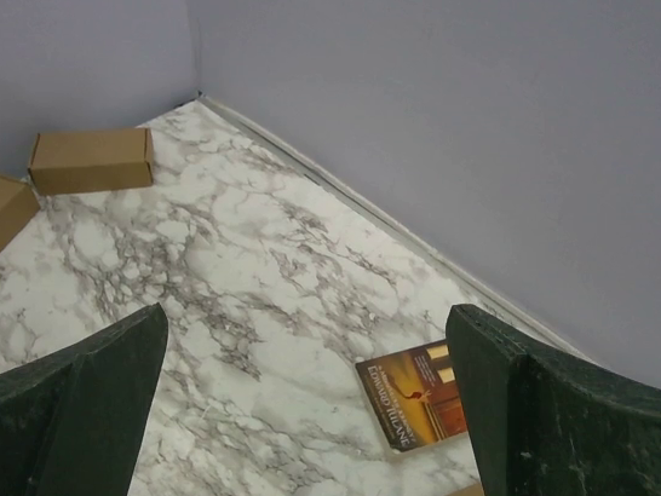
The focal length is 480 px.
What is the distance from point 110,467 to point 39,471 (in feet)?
0.096

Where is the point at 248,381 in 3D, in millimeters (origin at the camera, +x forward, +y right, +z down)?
(608, -105, 172)

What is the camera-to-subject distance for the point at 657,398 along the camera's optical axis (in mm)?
75

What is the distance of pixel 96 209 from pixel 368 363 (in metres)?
0.501

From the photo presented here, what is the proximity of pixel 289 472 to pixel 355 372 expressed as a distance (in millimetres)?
152

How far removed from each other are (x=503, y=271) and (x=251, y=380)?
0.403 meters

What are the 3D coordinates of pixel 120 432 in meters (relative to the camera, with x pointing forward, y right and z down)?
(0.113, -0.050, 0.044)

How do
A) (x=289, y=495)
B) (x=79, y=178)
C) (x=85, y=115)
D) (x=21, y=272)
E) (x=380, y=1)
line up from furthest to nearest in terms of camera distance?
(x=85, y=115), (x=79, y=178), (x=21, y=272), (x=380, y=1), (x=289, y=495)

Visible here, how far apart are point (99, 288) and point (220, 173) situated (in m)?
0.293

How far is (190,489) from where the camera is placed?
0.521m

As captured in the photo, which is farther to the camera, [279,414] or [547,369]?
[279,414]

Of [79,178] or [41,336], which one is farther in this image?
[79,178]

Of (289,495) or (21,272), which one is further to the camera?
(21,272)

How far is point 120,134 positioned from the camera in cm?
81.1

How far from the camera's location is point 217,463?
54.0 centimetres

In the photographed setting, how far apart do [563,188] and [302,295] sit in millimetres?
377

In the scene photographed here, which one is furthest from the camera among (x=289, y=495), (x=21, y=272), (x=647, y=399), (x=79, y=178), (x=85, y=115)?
(x=85, y=115)

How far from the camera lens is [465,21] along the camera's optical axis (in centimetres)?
56.3

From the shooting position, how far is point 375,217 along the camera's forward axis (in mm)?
821

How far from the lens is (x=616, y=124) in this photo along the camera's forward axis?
1.668ft

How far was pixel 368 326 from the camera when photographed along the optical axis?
2.227 feet

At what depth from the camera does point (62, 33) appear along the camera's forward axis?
0.761 meters

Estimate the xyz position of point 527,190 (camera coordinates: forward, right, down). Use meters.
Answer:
(0.622, 0.257, -0.075)
